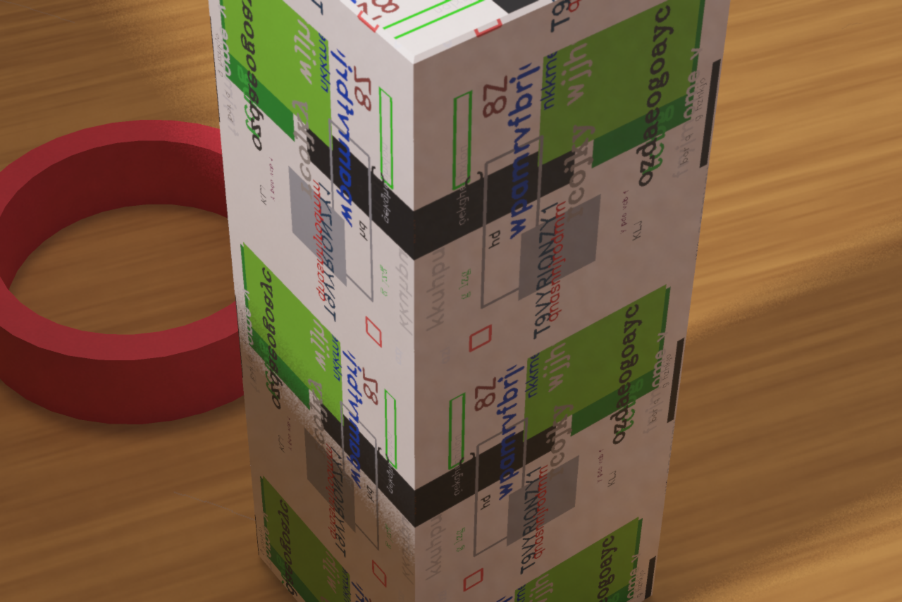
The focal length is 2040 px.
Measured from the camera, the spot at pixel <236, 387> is 53 centimetres away.
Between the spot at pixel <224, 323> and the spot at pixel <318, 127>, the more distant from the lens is the spot at pixel <224, 323>.
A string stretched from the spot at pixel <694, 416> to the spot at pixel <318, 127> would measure 20 centimetres.
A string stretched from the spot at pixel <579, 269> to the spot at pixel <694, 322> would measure 17 centimetres.
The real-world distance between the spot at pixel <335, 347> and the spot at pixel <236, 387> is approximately 14 centimetres.
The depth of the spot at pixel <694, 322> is 56 centimetres.
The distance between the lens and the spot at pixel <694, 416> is 53 centimetres.
